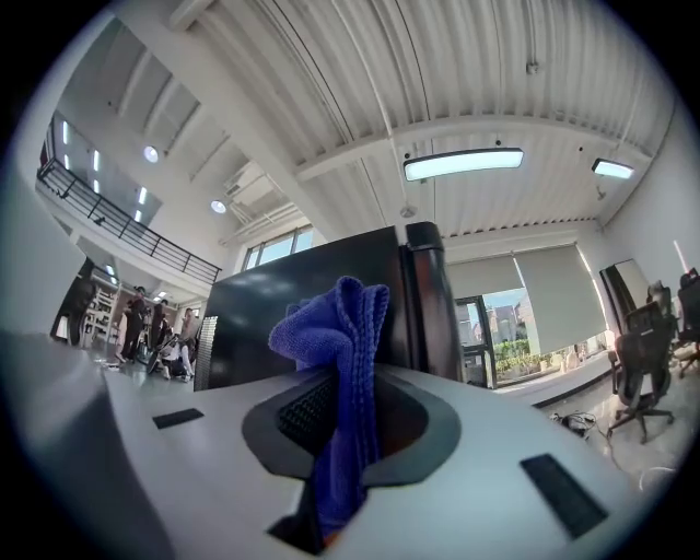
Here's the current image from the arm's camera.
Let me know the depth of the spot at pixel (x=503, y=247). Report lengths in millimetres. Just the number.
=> 2356
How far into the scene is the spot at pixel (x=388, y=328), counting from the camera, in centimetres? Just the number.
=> 11.7
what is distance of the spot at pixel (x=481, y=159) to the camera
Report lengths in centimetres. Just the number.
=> 106.6
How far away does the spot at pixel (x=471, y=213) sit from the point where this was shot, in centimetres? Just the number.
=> 210.4
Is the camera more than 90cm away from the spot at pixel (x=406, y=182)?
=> Yep.
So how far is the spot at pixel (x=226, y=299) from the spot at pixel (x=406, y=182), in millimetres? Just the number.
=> 2080
